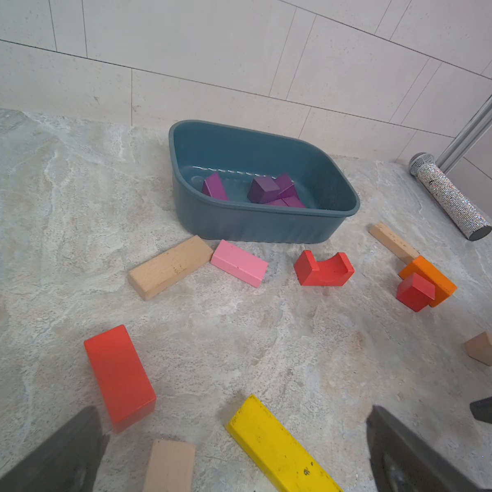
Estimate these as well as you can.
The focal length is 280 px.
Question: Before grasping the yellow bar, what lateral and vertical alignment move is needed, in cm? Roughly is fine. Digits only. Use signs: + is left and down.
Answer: [-3, 13]

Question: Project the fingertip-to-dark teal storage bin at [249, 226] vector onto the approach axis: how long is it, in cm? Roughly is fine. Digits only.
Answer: 25

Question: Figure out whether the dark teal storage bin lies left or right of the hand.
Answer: right

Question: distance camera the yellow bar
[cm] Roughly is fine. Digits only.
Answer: 20

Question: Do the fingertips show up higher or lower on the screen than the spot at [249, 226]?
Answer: lower

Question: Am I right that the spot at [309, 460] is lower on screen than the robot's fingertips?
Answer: yes

